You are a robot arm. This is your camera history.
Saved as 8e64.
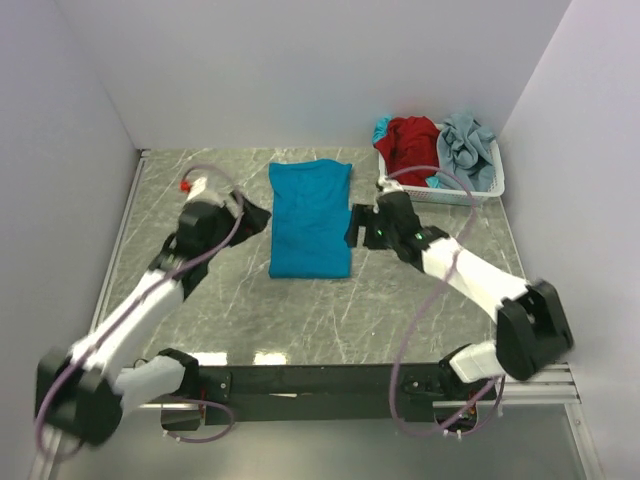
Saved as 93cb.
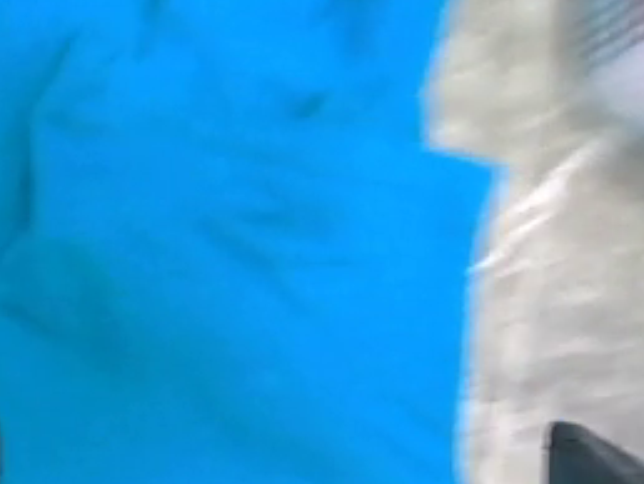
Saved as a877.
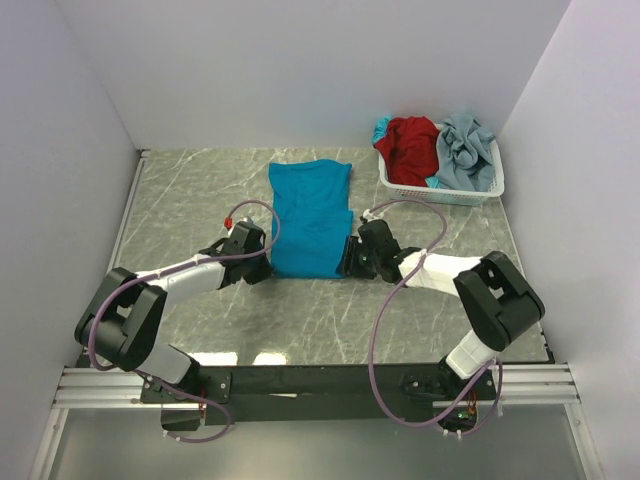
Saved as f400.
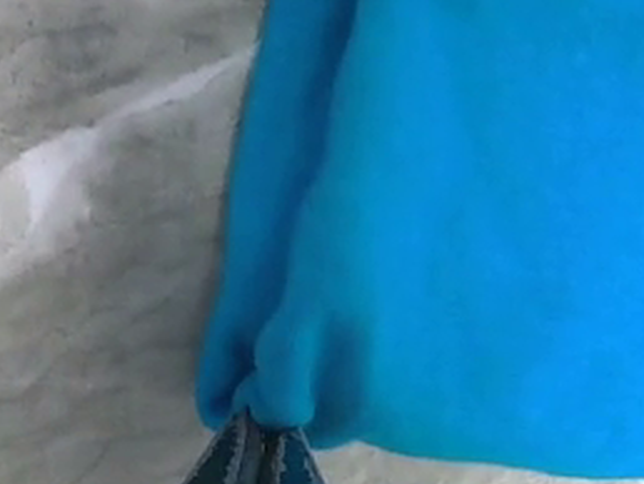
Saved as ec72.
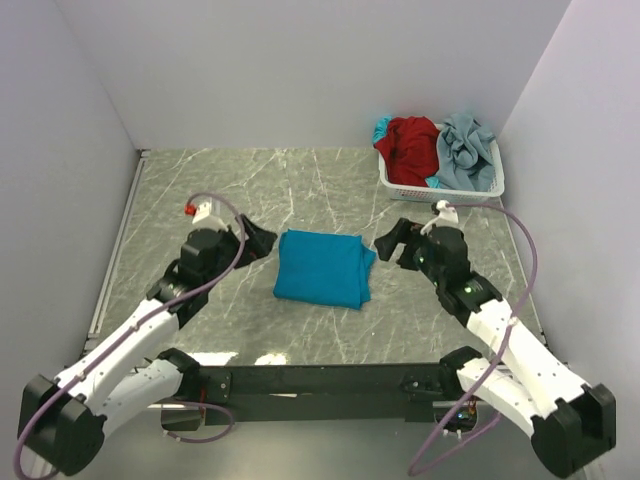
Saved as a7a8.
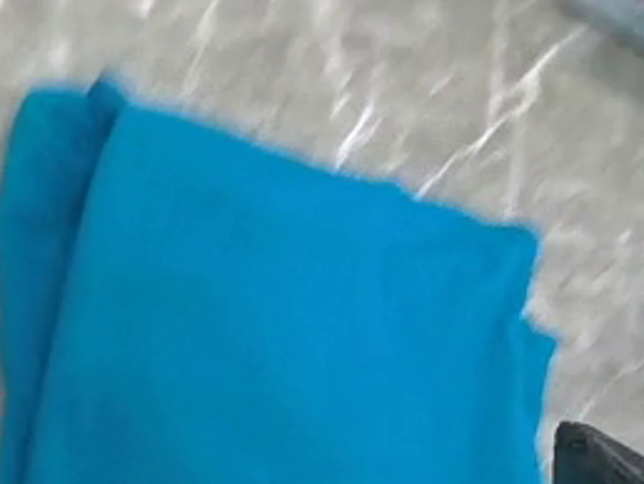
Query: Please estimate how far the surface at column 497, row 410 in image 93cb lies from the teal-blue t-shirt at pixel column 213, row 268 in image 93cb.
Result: 18.6 cm
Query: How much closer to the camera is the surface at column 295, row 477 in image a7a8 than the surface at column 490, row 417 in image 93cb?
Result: 13.4 cm
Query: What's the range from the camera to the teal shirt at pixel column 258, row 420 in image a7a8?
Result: 33.4 cm
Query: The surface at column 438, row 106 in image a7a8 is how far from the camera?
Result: 47.2 cm
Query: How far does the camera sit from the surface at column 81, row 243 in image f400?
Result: 14.1 cm
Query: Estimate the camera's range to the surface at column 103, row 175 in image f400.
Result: 13.9 cm
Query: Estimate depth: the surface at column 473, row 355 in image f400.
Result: 16.6 cm
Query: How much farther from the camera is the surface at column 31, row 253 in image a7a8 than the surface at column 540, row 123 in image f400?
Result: 14.6 cm
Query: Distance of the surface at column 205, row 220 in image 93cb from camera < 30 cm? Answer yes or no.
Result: no
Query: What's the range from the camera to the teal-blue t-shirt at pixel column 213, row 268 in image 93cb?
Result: 35.9 cm
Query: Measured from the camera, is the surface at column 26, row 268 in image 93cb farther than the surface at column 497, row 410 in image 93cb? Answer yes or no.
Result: no
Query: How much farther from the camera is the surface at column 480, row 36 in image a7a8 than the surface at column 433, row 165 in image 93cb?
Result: 7.3 cm
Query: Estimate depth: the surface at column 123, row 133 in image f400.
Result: 13.9 cm
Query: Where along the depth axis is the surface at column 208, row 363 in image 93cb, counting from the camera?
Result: 34.8 cm
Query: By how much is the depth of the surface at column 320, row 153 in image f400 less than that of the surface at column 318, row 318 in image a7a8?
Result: 21.1 cm
